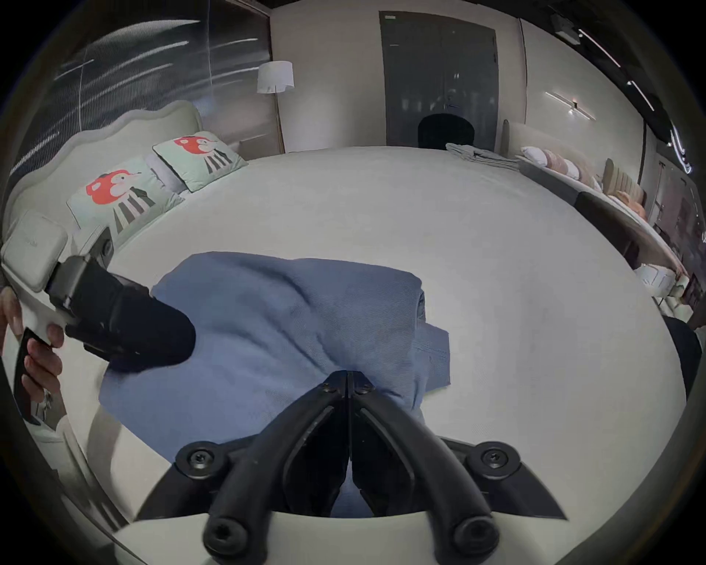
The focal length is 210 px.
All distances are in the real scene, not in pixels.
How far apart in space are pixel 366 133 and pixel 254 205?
8.148 ft

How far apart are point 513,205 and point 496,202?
0.045 meters

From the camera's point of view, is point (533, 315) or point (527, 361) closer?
point (527, 361)

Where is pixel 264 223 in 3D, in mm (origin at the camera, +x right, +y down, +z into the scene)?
(-143, -97, 308)

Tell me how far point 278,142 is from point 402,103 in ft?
5.272

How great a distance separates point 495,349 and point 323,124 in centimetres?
288.7

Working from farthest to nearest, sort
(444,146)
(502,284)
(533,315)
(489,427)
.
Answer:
1. (444,146)
2. (502,284)
3. (533,315)
4. (489,427)

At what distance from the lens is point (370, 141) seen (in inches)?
87.75

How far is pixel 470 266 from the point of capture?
19.9 centimetres

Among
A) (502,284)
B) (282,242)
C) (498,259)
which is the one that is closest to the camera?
(502,284)

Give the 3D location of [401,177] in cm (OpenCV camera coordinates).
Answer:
(11.7, -25.5, 45.3)

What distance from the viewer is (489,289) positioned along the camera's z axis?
173 millimetres

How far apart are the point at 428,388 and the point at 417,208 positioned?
0.899 ft

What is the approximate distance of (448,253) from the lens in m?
0.217

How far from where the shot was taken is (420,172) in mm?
496

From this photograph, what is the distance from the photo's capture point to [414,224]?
0.269 meters

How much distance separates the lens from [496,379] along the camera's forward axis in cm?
11.1

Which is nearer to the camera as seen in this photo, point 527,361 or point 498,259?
point 527,361

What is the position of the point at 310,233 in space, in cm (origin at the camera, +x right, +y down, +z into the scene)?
(-5.6, -6.6, 26.6)

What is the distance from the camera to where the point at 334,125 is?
2.119 meters

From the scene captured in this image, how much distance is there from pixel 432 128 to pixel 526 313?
1892 mm

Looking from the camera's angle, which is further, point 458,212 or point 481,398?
point 458,212

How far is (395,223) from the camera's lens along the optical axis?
271mm
